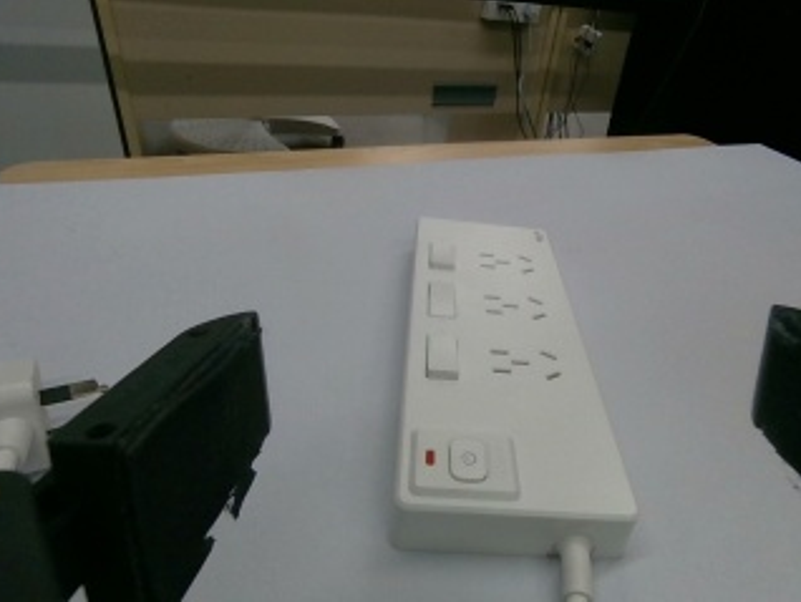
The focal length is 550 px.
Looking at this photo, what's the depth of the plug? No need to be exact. 18 cm
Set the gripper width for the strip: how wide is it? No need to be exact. 8 cm
